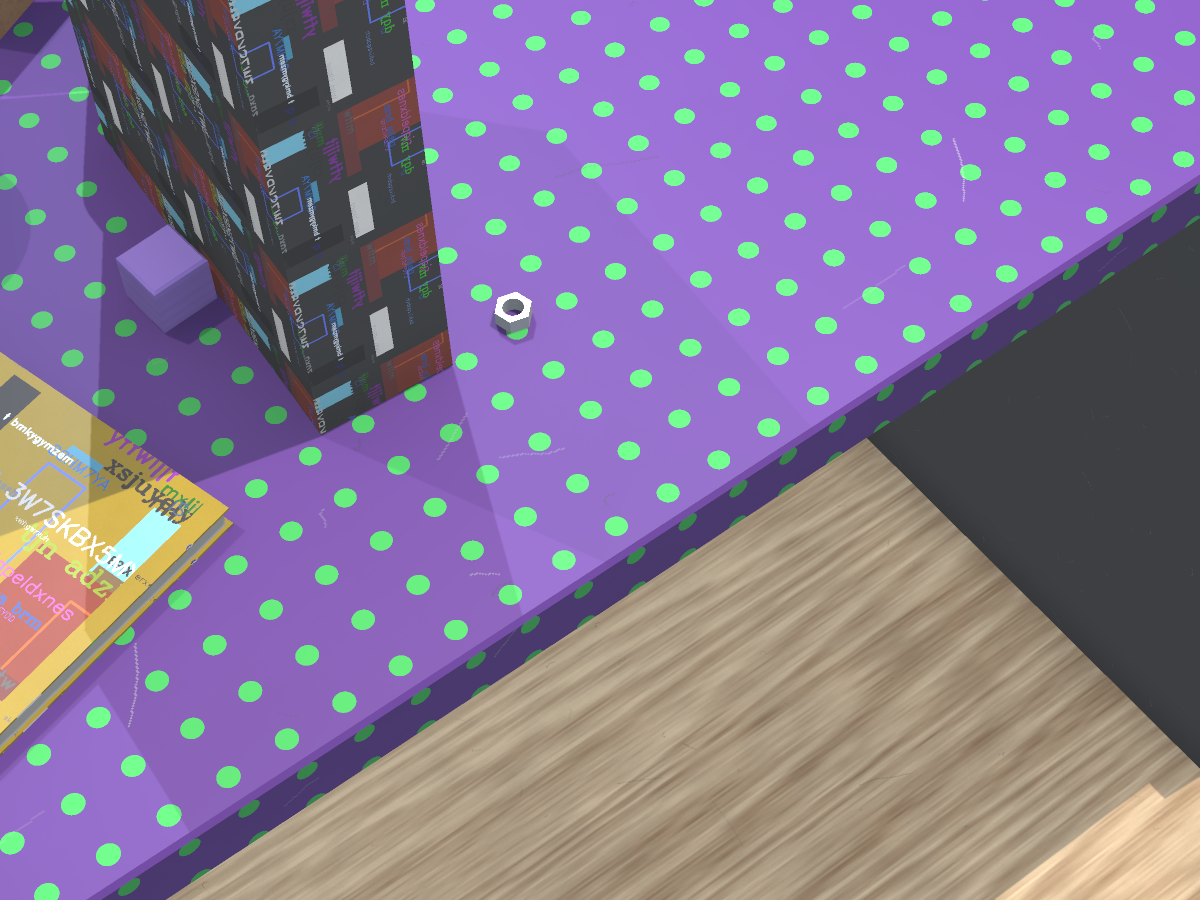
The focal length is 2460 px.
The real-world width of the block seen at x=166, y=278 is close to 3 centimetres.
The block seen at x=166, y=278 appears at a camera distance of 92 centimetres.
